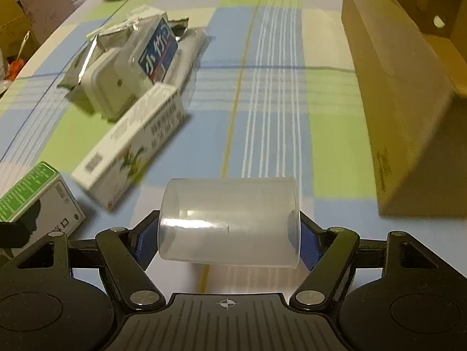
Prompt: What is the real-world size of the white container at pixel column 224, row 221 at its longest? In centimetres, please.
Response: 6.4 centimetres

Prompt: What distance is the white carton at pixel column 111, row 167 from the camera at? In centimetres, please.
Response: 21.7 centimetres

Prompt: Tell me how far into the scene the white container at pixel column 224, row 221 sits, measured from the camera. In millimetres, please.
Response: 123 millimetres

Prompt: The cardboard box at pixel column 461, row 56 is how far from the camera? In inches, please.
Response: 12.7 inches

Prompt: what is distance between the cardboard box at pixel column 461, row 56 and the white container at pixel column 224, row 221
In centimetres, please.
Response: 46.8 centimetres

